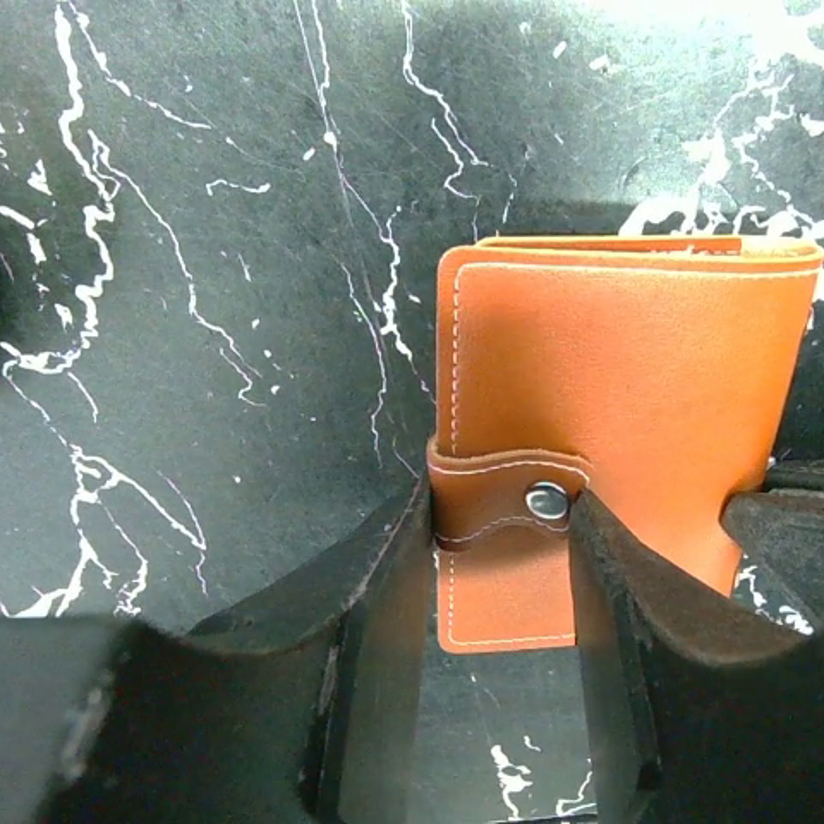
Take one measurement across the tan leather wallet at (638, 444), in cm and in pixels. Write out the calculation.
Real size ~ 7.6 cm
Edges: (430, 444), (771, 444)
Size in pixels = 771 - 430 = 341 px
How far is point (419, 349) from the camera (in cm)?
15.5
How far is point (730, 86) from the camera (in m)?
0.13
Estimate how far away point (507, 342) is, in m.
0.13
